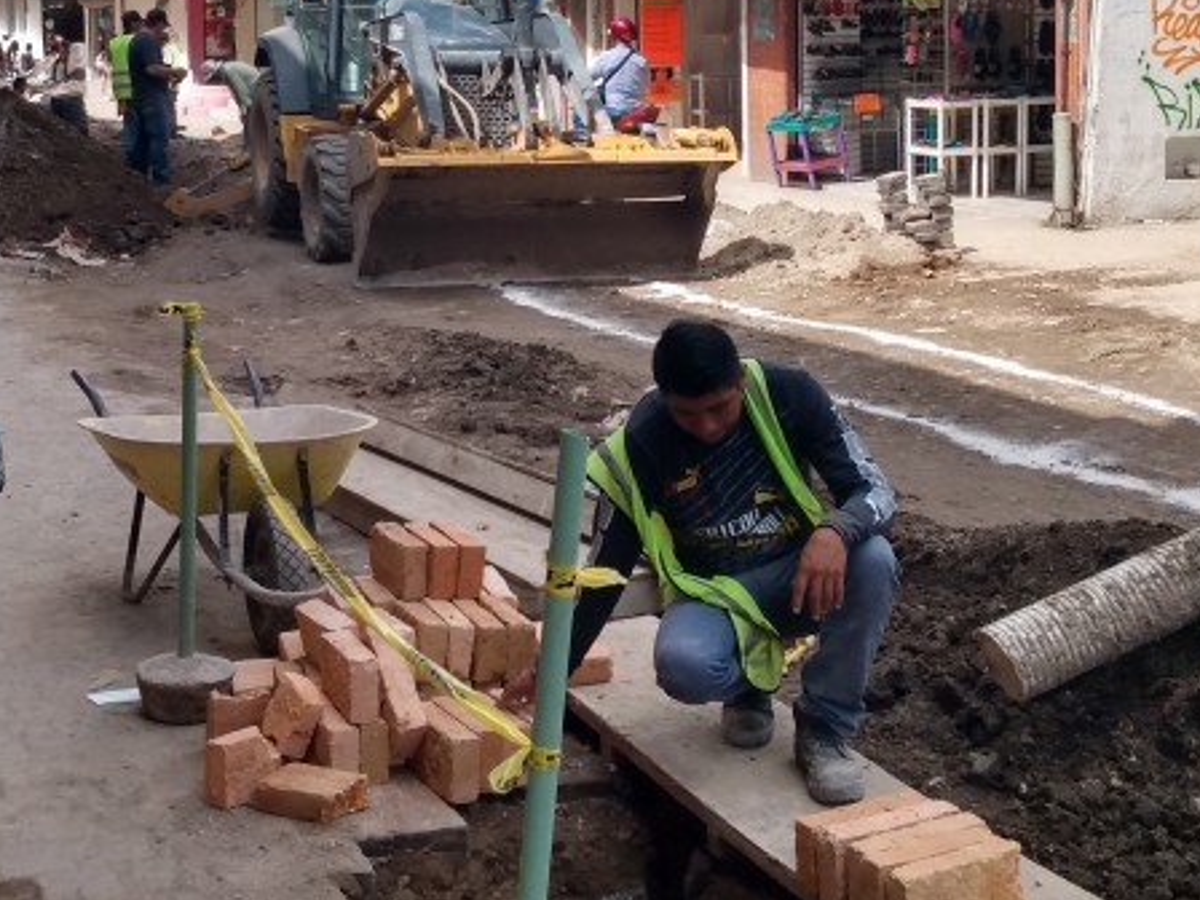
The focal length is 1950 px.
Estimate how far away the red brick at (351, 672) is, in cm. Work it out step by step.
Edges: (332, 630), (369, 723)
True span ≈ 23.2 cm
Span in the image = √((369 − 332)² + (723 − 630)²) = 100 px
Distance = focal length × true span / span in the image = 1950 × 23.2 / 100 = 452.4 cm
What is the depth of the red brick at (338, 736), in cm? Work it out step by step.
Edges: (337, 711), (323, 766)
True span ≈ 12.8 cm
Span in the image = √((337 − 323)² + (766 − 711)²) = 57 px
Distance = focal length × true span / span in the image = 1950 × 12.8 / 57 = 437.9 cm
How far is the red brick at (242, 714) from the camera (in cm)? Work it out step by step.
Edges: (206, 718), (267, 704)
True span ≈ 14.5 cm
Span in the image = √((267 − 206)² + (718 − 704)²) = 63 px
Distance = focal length × true span / span in the image = 1950 × 14.5 / 63 = 448.8 cm
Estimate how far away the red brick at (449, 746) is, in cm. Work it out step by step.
Edges: (448, 702), (441, 799)
True span ≈ 22.2 cm
Span in the image = √((448 − 441)² + (799 − 702)²) = 97 px
Distance = focal length × true span / span in the image = 1950 × 22.2 / 97 = 446.3 cm
